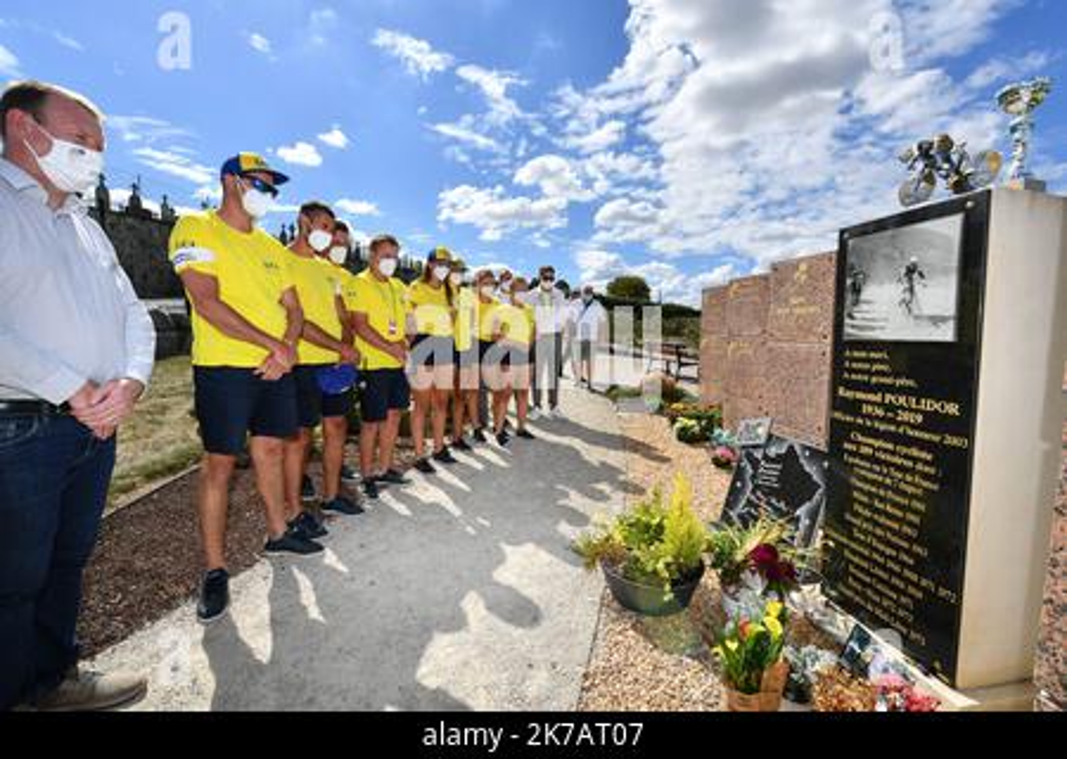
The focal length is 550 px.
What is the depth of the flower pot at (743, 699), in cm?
245.5
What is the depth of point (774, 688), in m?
2.47
